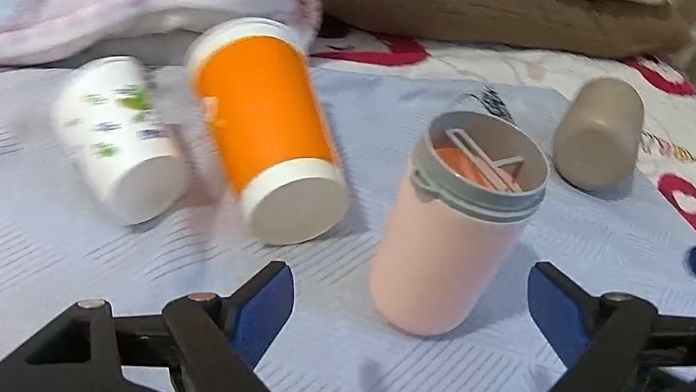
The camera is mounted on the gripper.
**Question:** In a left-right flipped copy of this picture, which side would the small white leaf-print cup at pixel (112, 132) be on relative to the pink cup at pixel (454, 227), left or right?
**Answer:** right

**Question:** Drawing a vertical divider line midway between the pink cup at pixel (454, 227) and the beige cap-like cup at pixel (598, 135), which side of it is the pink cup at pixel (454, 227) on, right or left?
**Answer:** left

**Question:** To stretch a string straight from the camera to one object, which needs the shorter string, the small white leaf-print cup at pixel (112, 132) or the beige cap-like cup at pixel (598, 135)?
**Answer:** the small white leaf-print cup

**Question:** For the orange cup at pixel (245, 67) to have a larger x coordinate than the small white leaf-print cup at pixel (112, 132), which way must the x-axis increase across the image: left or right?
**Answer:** right

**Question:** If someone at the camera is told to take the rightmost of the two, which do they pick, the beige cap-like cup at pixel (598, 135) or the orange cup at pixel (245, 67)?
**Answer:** the beige cap-like cup

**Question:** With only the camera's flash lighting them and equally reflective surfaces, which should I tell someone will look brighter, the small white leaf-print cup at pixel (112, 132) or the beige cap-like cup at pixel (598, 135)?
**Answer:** the small white leaf-print cup

